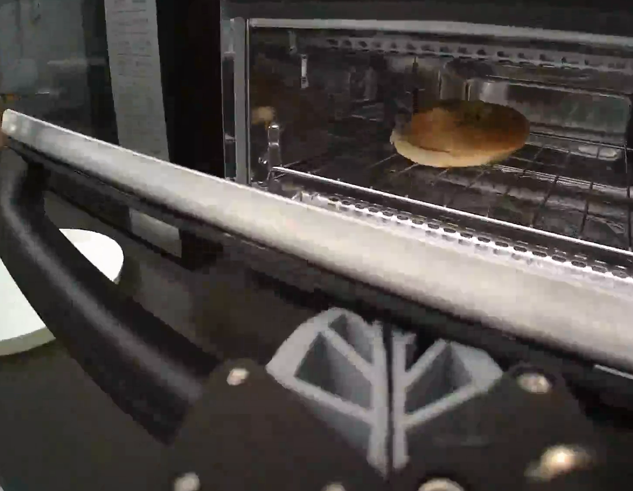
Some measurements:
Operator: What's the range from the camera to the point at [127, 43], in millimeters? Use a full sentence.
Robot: Along the camera's viewing axis, the point at [127, 43] is 341 millimeters out.
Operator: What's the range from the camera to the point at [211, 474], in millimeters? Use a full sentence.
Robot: Along the camera's viewing axis, the point at [211, 474] is 62 millimeters out.
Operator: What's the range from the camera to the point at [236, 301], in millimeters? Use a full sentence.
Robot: Along the camera's viewing axis, the point at [236, 301] is 370 millimeters out.
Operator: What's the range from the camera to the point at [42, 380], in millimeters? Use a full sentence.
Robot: Along the camera's viewing axis, the point at [42, 380] is 293 millimeters out.
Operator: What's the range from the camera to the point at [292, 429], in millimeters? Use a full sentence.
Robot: Along the camera's viewing axis, the point at [292, 429] is 69 millimeters out.
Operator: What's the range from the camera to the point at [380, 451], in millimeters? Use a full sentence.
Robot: Along the camera's viewing axis, the point at [380, 451] is 66 millimeters out.
